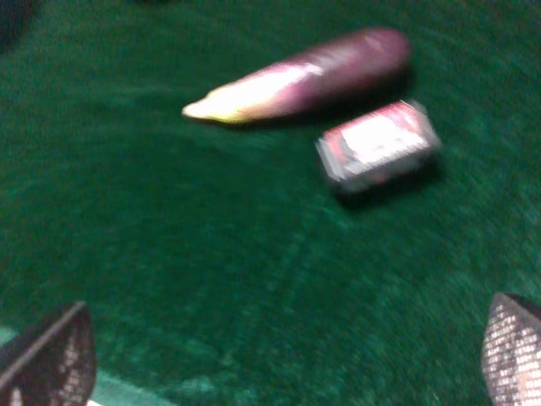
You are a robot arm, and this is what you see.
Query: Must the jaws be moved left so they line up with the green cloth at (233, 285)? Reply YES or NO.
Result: YES
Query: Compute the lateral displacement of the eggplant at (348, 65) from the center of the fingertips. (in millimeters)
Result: right: 55
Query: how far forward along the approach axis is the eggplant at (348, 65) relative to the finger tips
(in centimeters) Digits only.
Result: 28.7
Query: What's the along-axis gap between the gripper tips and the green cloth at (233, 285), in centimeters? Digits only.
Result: 24.3
